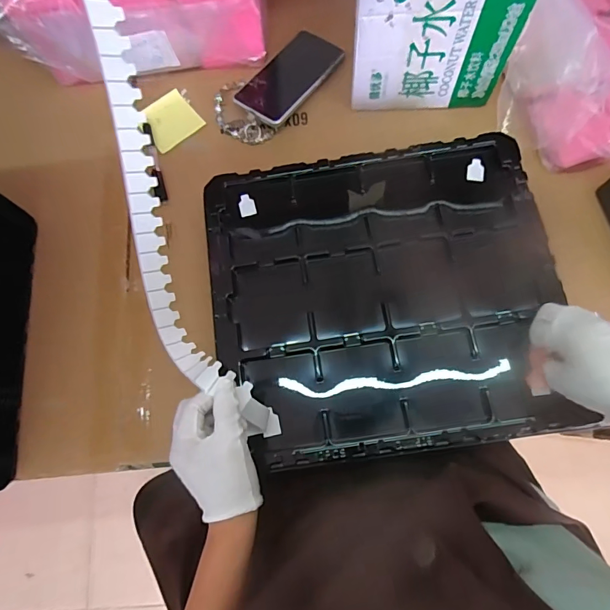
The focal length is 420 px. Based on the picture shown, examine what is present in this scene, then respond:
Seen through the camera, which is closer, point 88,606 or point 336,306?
point 336,306

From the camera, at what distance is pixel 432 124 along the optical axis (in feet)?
1.946

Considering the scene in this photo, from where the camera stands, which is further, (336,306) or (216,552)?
(336,306)

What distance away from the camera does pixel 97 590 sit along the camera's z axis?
1099 millimetres

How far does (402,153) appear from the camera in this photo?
50.0cm

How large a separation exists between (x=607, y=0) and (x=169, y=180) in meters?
0.644

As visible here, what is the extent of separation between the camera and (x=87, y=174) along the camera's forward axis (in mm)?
556

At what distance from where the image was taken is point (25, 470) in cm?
47.9

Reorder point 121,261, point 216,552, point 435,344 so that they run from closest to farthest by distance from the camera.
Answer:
point 216,552 → point 435,344 → point 121,261

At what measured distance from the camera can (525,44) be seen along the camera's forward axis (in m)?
0.508

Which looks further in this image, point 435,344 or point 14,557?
point 14,557

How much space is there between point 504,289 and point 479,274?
3.1 cm

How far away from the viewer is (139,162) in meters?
0.411

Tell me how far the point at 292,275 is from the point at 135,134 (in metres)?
0.208

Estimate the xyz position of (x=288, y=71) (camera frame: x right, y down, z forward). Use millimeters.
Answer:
(-29, -420, 759)

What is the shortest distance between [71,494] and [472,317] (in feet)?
3.856

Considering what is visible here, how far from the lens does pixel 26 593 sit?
1.082 meters

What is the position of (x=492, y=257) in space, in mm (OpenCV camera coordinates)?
(206, -52, 463)

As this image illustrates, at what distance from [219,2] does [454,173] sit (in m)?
0.348

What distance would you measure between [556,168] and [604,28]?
0.213 meters

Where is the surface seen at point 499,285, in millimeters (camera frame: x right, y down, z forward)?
(212, -21, 459)

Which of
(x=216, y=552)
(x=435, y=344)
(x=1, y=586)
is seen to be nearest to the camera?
(x=216, y=552)

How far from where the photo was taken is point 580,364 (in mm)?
376
